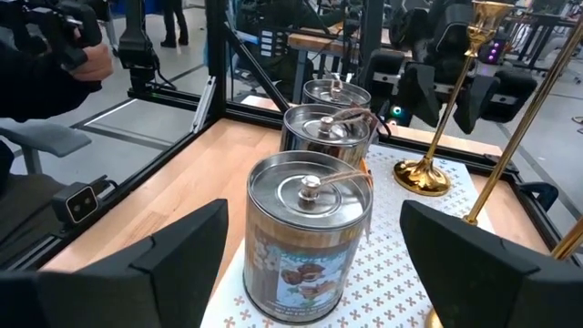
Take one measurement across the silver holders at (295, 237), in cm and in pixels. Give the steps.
Actual size ≈ 6.8 cm
Endpoints: (245, 235), (359, 240)
Size in the image = sqrt((359 - 245)^2 + (240 - 235)^2) = 114 px
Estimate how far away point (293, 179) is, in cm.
18.7
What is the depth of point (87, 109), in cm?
246.3
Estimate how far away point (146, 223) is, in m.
0.455
